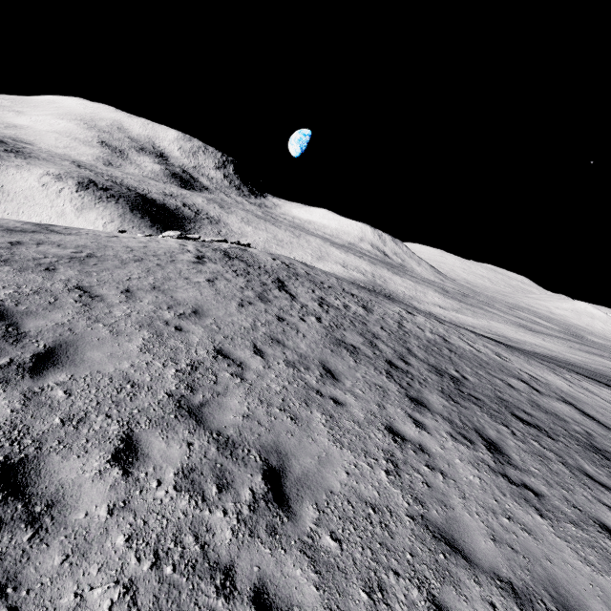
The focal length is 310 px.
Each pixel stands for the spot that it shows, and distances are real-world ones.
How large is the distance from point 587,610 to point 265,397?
523 cm

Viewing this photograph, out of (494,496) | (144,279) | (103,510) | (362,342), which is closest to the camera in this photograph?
(103,510)

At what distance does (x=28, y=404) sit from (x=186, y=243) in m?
17.1

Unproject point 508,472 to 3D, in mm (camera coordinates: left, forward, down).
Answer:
(-4200, 6324, 3449)

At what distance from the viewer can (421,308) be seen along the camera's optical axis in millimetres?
69875

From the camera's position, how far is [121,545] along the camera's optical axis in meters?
2.86

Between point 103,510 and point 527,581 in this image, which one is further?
point 527,581

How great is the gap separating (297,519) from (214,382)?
2.91m

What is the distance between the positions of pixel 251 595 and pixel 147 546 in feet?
3.55

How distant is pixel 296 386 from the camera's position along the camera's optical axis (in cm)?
674

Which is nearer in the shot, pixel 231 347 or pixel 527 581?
pixel 527 581

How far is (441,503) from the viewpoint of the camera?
15.7ft

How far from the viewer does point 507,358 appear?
18203 mm

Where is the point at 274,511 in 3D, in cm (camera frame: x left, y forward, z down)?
(38, 371, 250)

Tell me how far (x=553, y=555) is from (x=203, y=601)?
5.09m

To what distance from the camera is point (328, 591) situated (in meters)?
3.08

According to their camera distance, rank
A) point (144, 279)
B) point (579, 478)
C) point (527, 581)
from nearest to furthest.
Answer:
point (527, 581) < point (579, 478) < point (144, 279)

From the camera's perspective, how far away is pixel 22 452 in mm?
3367

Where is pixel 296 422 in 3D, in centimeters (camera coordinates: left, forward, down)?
(16, 551, 211)

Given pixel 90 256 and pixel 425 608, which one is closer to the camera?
pixel 425 608

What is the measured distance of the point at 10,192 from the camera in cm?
6350

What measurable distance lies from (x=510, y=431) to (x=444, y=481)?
4.28m

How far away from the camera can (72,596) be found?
2426 millimetres
